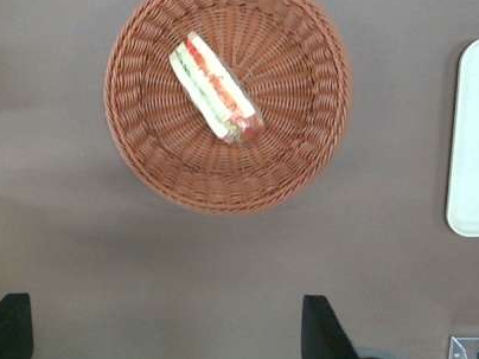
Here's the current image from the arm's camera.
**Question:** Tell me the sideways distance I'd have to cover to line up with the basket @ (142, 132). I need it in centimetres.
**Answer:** It's 6.5cm left.

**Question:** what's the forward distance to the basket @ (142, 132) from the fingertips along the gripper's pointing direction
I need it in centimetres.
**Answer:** Looks like 43.3cm.

